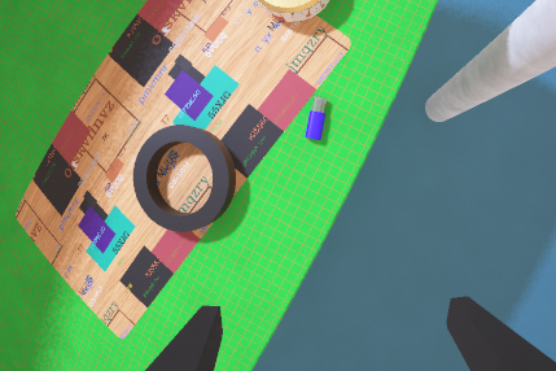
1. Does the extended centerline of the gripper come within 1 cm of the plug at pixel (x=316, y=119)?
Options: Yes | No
No
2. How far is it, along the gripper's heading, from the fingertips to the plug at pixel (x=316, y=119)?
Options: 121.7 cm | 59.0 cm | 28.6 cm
28.6 cm
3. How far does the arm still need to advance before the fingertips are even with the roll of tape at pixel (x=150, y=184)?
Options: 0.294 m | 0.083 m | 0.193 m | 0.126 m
0.294 m
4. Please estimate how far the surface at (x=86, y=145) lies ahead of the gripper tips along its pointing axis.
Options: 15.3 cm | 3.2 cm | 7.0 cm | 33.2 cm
33.2 cm
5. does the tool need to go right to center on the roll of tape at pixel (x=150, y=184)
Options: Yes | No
No
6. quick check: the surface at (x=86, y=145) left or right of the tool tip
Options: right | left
left
